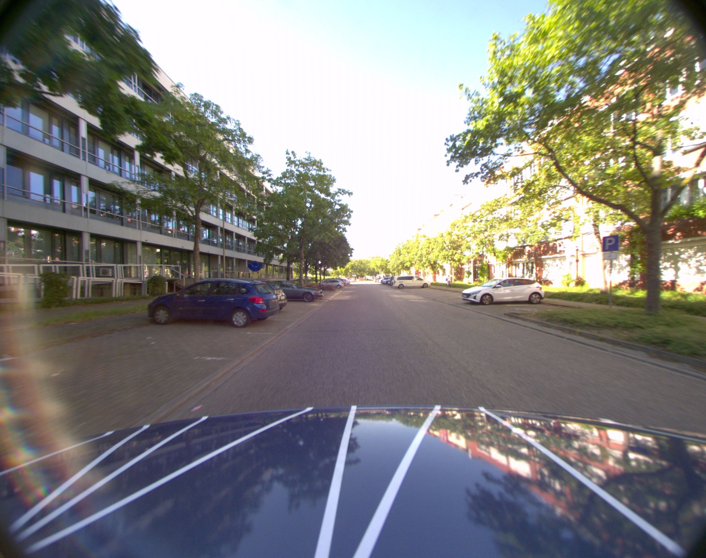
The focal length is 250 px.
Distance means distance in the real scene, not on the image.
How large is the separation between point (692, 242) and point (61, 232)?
1434 inches

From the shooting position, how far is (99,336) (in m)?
6.48

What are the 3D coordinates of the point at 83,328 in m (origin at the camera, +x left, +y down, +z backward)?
(8.11, 1.39, -7.42)

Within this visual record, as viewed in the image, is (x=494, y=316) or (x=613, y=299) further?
(x=613, y=299)

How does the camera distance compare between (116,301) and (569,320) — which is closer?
(569,320)

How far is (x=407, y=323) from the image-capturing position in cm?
870

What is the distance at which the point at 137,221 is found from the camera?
1928 cm

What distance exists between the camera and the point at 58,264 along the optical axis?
1520cm

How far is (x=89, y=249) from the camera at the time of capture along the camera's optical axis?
623 inches

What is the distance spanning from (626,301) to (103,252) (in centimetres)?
3203

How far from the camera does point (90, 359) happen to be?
5027mm

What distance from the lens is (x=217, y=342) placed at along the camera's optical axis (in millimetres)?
6462

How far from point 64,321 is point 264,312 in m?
6.01

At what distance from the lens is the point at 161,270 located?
1914 cm

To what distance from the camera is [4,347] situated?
5.42 metres

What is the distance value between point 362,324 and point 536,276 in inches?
971

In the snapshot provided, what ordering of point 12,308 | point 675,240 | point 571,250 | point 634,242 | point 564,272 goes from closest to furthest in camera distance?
point 12,308, point 675,240, point 634,242, point 571,250, point 564,272

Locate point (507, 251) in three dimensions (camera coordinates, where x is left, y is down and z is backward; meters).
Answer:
(-17.15, -3.44, -27.88)

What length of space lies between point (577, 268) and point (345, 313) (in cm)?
2054

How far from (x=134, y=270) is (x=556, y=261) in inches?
1439

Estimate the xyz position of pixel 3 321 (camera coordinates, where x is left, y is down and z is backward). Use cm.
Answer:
(1154, 131, -814)

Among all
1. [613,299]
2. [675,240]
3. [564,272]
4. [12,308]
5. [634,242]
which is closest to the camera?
[12,308]
